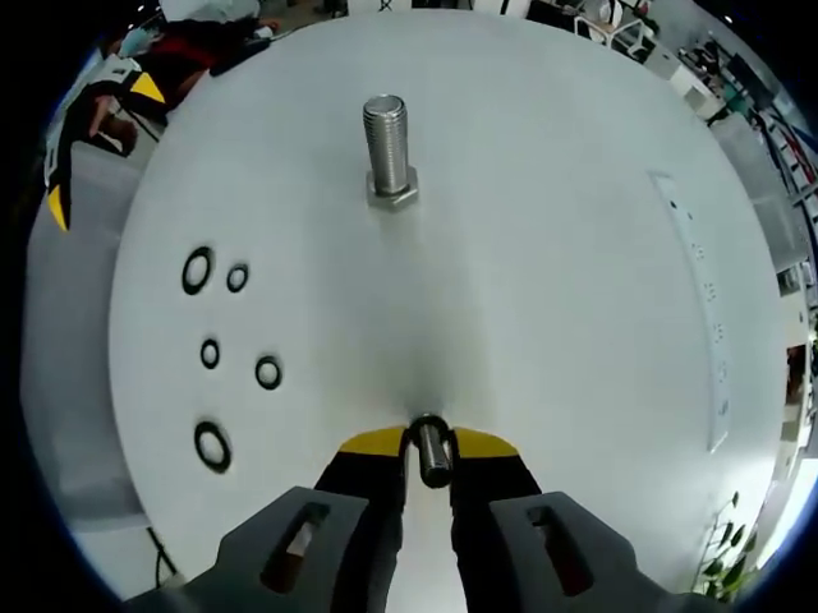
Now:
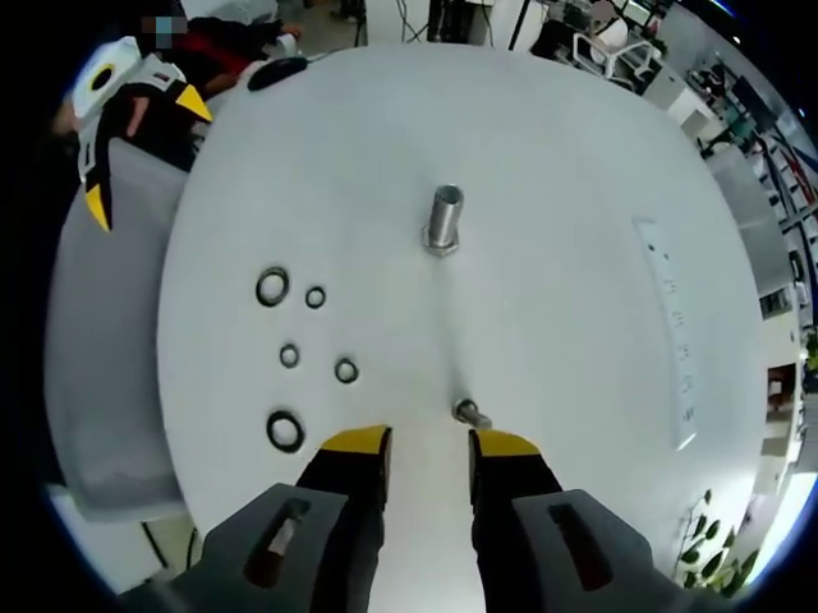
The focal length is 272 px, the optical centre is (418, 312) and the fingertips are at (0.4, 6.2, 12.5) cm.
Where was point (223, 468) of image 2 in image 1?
[166, 483]
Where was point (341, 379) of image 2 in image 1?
[263, 383]
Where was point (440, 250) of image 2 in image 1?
[391, 199]
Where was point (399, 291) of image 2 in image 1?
[336, 260]
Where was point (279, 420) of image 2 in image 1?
[204, 433]
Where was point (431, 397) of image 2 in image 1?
[379, 399]
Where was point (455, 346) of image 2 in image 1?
[409, 328]
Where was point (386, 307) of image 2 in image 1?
[319, 282]
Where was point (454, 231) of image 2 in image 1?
[408, 171]
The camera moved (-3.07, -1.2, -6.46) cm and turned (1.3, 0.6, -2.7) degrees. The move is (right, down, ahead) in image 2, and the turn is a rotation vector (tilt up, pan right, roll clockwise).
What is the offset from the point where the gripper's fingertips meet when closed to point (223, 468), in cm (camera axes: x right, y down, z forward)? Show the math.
Same point in image 1: (166, 483)
Lens distortion: too large to triangulate
Estimated depth ≈ 16.6 cm
Right of the camera ≈ -17.6 cm
Down from the camera ≈ 14.0 cm
Offset = (right, down, depth) − fingertips = (-17.6, 14.0, 16.6) − (0.4, 6.2, 12.5) = (-18.0, 7.8, 4.1) cm
Between the fingers? no
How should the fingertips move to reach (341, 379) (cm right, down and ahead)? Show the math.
Same point in image 1: (263, 383)
Lens distortion: too large to triangulate
Estimated depth ≈ 19.1 cm
Right of the camera ≈ -5.7 cm
Down from the camera ≈ 4.9 cm
Offset = (right, down, depth) − fingertips = (-5.7, 4.9, 19.1) − (0.4, 6.2, 12.5) = (-6.1, -1.3, 6.6) cm
Between the fingers? no
